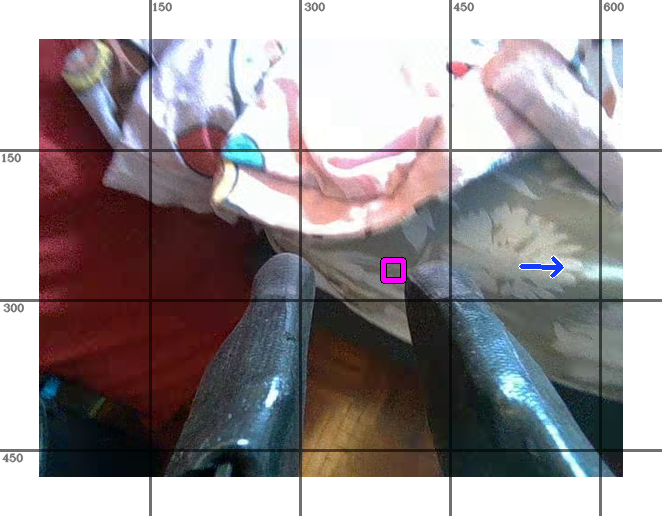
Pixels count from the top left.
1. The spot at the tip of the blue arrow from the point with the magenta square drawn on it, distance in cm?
around 15.5 cm
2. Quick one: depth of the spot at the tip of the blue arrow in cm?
around 29.3 cm
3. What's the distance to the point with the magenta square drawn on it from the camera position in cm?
around 39.2 cm
